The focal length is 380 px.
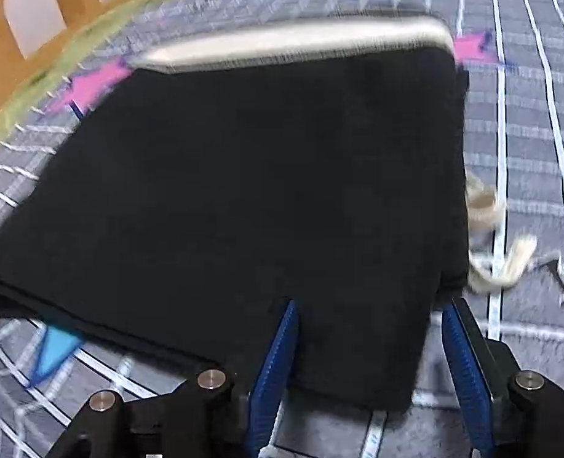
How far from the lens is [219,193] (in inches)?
7.44

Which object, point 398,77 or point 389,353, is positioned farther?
point 398,77

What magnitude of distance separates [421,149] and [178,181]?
13.0 centimetres

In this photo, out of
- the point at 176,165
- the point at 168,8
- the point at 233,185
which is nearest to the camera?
the point at 233,185

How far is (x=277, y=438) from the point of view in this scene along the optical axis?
14.5cm

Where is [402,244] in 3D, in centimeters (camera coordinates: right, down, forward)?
(4.6, 0.6, 14.0)

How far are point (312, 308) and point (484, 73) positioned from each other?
26.1 cm

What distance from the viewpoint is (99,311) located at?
16.8cm

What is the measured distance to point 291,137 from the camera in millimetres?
195

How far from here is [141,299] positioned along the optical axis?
16.5 centimetres

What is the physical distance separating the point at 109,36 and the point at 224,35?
48.2 centimetres

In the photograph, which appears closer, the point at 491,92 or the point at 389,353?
the point at 389,353

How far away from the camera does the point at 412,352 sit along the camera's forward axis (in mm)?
123

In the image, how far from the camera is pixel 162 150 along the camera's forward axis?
23.1 centimetres

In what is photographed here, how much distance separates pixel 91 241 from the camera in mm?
199

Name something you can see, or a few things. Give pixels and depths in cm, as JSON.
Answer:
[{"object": "pale drawstring", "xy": [485, 210], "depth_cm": 17.8}, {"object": "pants", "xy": [265, 211], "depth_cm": 17.2}]

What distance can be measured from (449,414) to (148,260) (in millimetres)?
151

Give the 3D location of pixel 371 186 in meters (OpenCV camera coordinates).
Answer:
(0.038, -0.018, 0.158)
